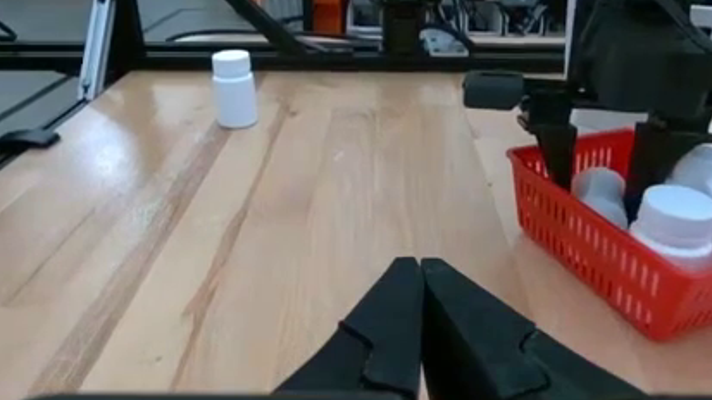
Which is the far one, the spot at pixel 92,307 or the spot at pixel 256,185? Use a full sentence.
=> Of the spot at pixel 92,307 and the spot at pixel 256,185, the one with the larger depth is the spot at pixel 256,185.
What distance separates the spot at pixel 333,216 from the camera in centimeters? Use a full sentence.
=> The spot at pixel 333,216 appears at a camera distance of 41.5 centimetres.
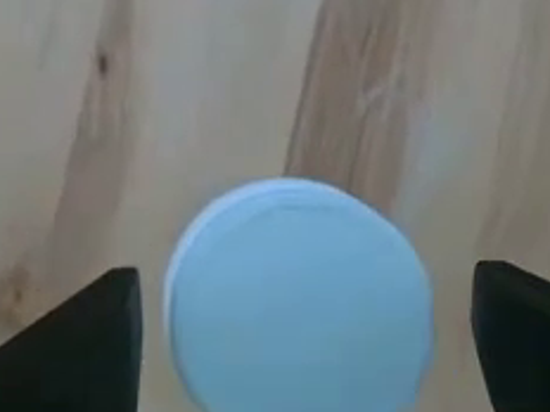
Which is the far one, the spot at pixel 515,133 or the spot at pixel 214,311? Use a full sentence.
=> Of the spot at pixel 515,133 and the spot at pixel 214,311, the one with the larger depth is the spot at pixel 515,133.
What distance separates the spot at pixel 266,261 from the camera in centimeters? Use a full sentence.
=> The spot at pixel 266,261 appears at a camera distance of 10.7 centimetres.
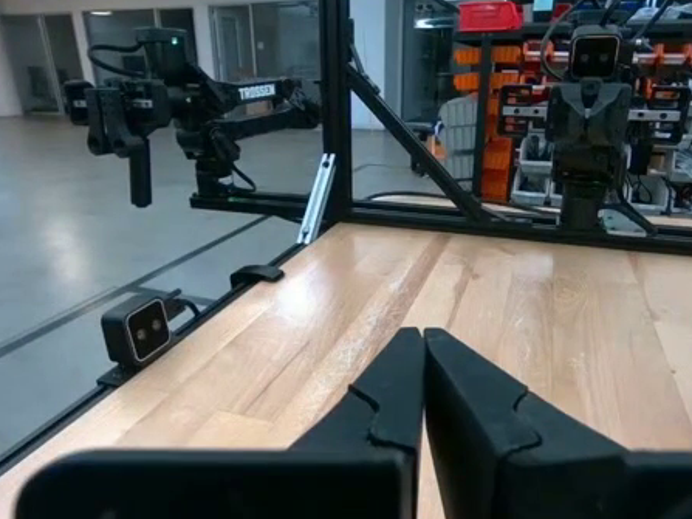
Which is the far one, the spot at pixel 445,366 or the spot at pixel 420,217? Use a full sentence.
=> Of the spot at pixel 445,366 and the spot at pixel 420,217, the one with the larger depth is the spot at pixel 420,217.
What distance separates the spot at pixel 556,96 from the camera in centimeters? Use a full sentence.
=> The spot at pixel 556,96 appears at a camera distance of 49.9 centimetres.
